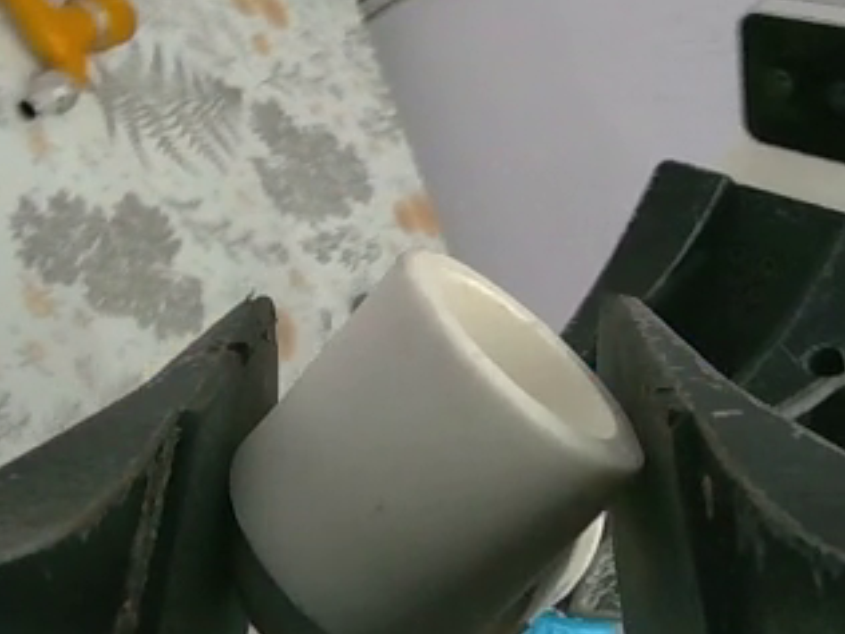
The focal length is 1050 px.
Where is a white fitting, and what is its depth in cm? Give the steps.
Pixel: (479, 365)
Opposite edges: (294, 384), (551, 607)
Size in the image = sqrt((551 - 294)**2 + (607 - 384)**2) = 340 px
Physical size ~ 3.6 cm
Depth = focal length * physical size / size in the image = 1050 * 3.6 / 340 = 11.1 cm
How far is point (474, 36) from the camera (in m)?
0.986
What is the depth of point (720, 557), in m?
0.082
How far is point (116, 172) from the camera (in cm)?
60.2
